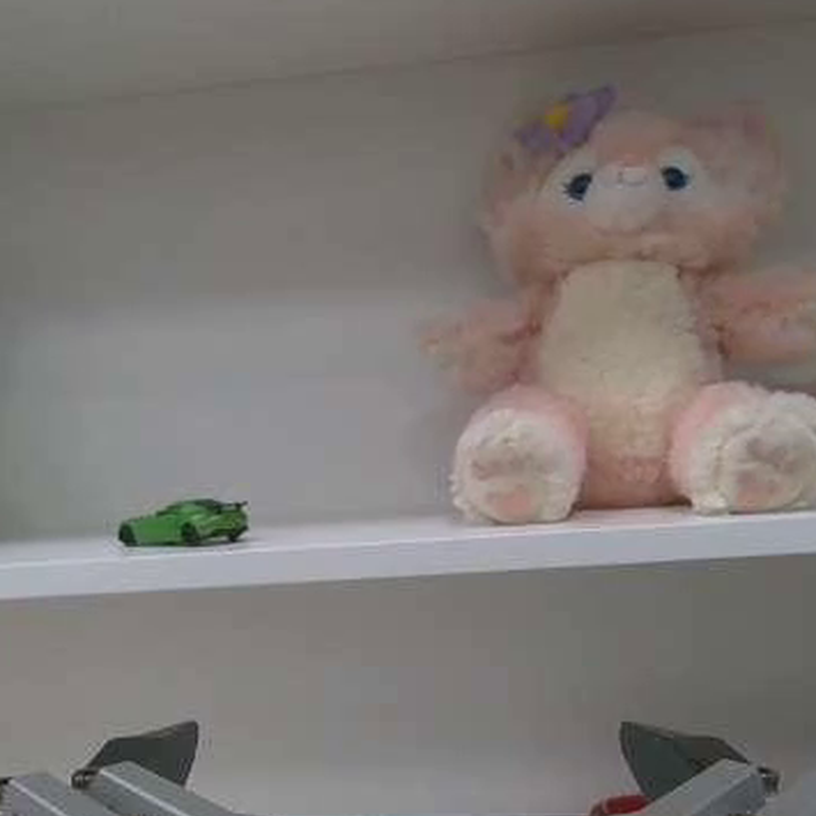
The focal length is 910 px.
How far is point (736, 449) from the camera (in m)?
0.45
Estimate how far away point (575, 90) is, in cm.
64.7
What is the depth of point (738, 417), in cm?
45.2
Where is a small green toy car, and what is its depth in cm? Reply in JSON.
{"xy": [189, 520], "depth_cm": 49.4}
